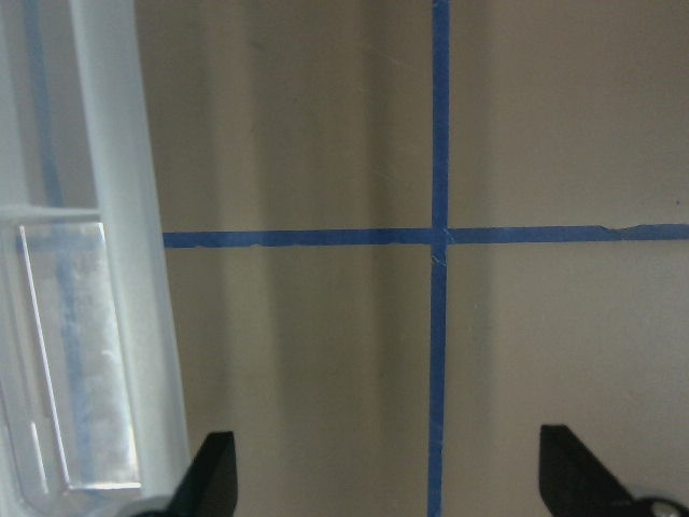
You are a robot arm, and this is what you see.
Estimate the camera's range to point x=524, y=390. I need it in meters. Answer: ~0.334 meters
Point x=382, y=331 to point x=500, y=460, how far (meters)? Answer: ~0.124 meters
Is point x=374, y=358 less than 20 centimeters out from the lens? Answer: No
